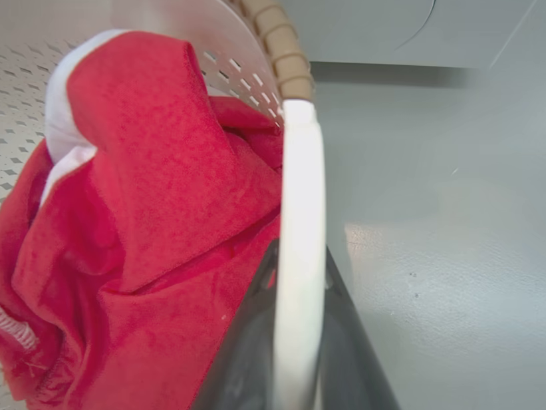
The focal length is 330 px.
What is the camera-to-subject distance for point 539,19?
0.769 ft

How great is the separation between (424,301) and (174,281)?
0.16 m

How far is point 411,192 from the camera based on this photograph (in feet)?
0.74

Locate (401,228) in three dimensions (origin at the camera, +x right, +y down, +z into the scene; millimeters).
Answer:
(87, 16, 217)

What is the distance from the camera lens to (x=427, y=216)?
0.722 feet

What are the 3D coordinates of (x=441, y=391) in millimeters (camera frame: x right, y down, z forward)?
(106, 118, 187)

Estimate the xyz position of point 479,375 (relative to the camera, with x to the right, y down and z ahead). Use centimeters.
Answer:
(13.2, 10.9, 18.7)

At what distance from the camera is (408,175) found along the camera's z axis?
0.23m

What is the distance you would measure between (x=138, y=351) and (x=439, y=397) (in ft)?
0.58

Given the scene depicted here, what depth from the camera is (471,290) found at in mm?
205

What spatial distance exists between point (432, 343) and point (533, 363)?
0.213ft

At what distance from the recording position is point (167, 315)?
0.14 metres

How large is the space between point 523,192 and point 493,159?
3.1 cm

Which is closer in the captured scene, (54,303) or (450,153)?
(54,303)

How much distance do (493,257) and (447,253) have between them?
31mm

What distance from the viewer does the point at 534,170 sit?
213 mm

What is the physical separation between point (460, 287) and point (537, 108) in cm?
14.1

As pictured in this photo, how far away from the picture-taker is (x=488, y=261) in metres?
0.21

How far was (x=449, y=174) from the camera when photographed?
22.5cm
